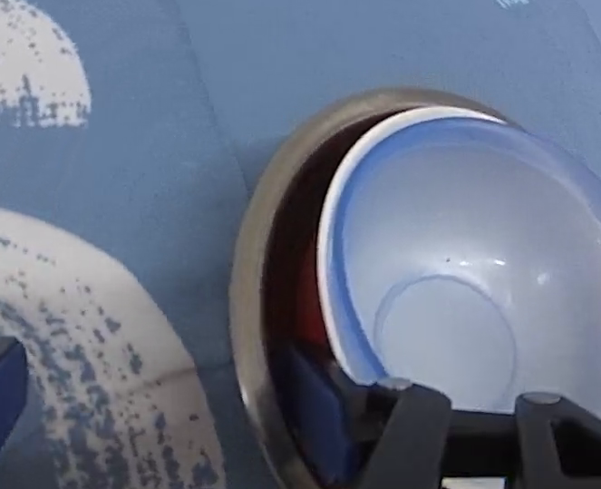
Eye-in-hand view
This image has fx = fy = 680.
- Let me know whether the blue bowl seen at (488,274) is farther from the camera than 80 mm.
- yes
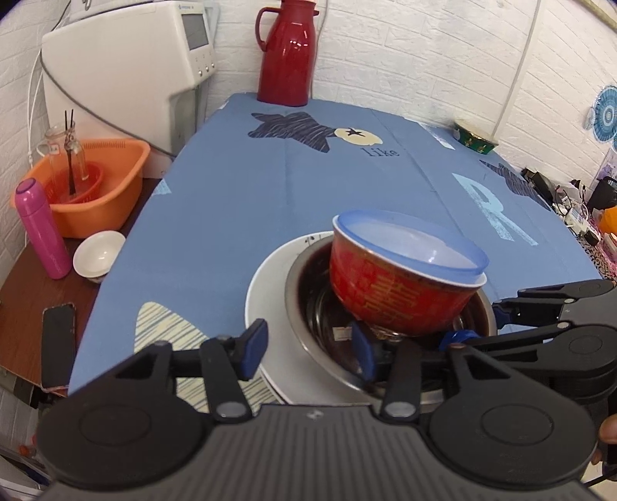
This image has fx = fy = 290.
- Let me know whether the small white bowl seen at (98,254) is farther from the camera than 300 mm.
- yes
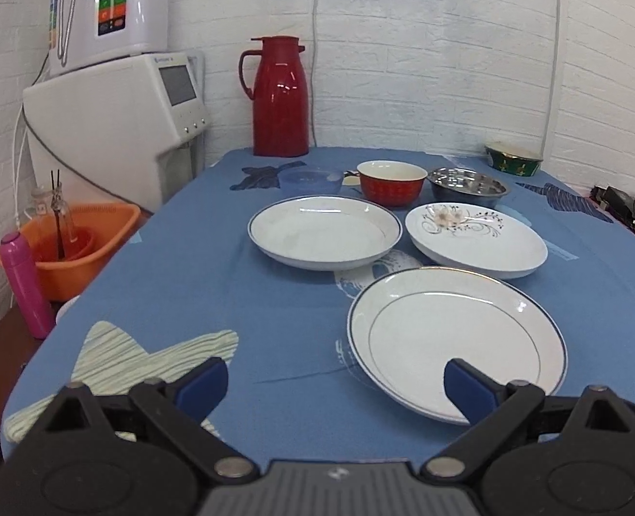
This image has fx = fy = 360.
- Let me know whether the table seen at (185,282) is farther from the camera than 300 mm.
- yes
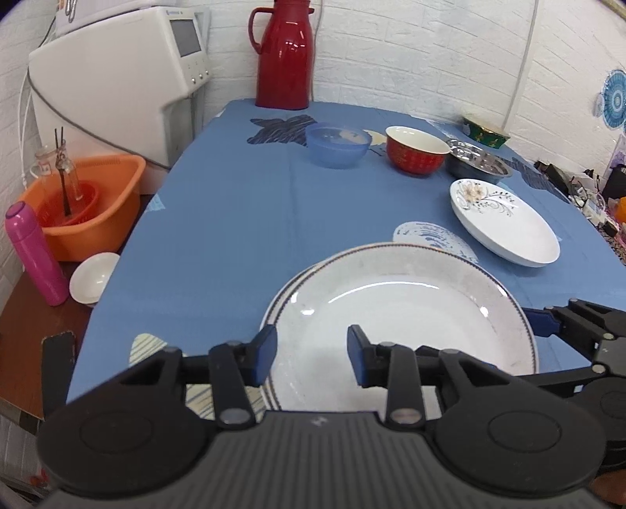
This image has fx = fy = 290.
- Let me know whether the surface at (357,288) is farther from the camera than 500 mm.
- no
